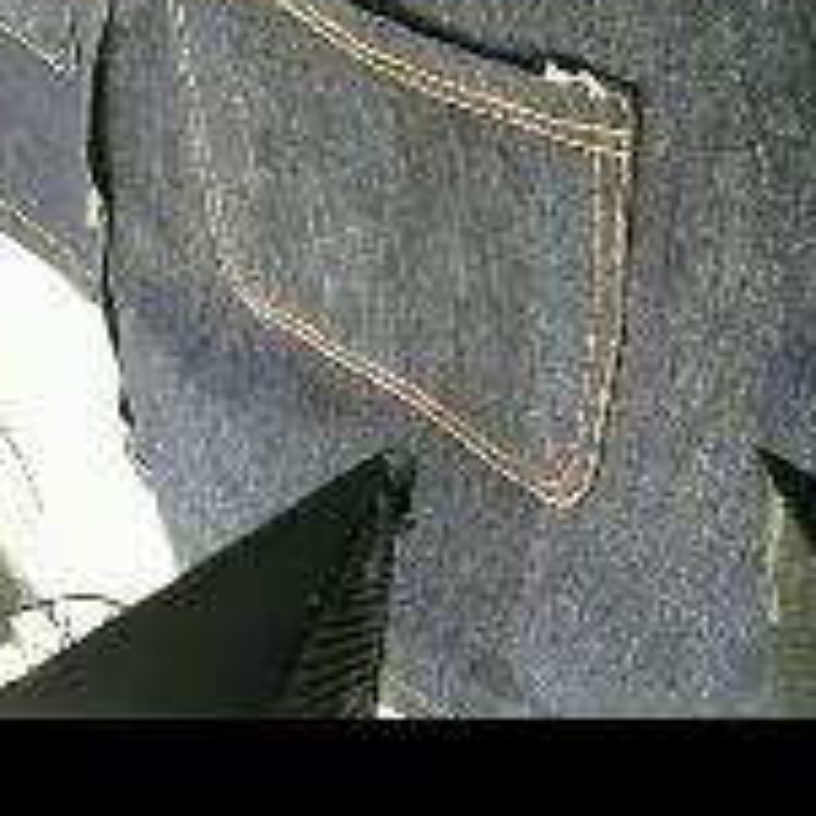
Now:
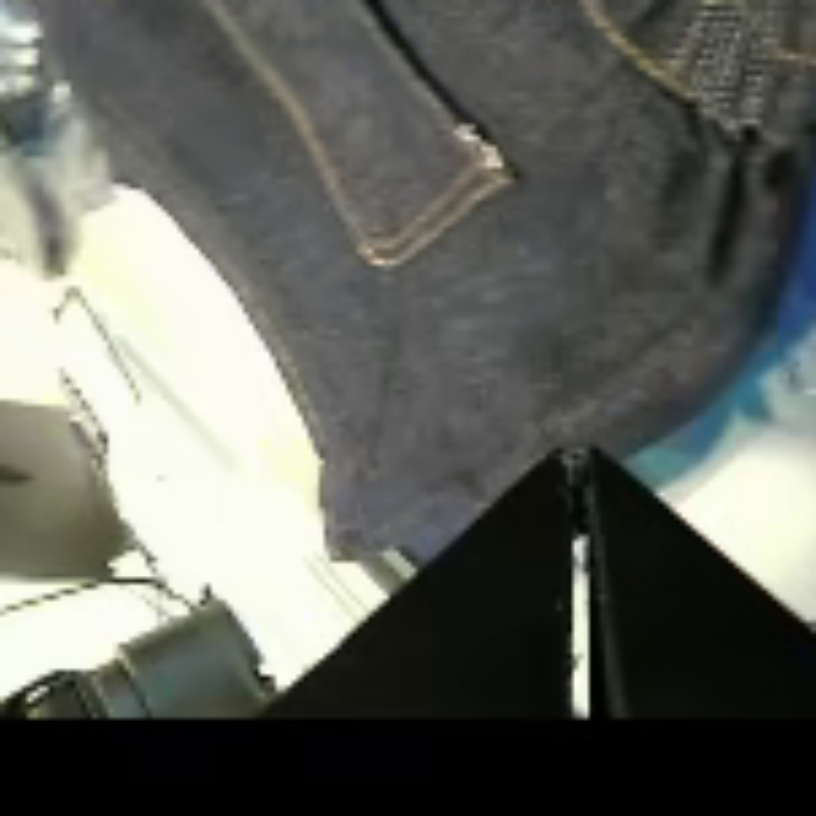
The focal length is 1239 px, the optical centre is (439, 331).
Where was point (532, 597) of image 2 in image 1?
on the gripper
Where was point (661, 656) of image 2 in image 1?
on the gripper
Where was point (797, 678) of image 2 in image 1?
on the gripper
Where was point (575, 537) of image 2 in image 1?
on the gripper
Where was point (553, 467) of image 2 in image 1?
on the gripper
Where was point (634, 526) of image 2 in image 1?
on the gripper
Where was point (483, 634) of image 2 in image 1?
on the gripper
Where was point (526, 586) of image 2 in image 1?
on the gripper
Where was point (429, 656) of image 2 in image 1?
on the gripper
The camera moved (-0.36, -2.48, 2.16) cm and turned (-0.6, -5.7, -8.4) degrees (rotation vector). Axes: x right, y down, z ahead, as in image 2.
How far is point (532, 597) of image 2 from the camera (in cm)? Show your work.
Same point in image 1: it moves with the camera, so can't triangulate
Estimated depth ≈ 12.1 cm
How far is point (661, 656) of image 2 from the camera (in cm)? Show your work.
Same point in image 1: it moves with the camera, so can't triangulate
Estimated depth ≈ 11.0 cm
